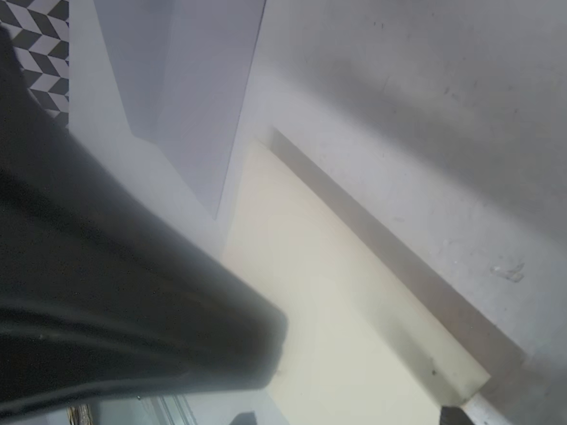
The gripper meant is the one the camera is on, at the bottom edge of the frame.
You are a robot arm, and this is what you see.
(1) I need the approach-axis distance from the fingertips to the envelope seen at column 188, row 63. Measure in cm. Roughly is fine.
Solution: 17cm
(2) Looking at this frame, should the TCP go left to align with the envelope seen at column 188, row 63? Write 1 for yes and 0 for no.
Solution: 1
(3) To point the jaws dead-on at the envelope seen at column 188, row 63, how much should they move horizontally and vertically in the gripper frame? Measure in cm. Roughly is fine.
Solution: 8cm to the left / 8cm up
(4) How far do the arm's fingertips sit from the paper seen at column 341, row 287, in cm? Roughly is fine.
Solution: 5cm
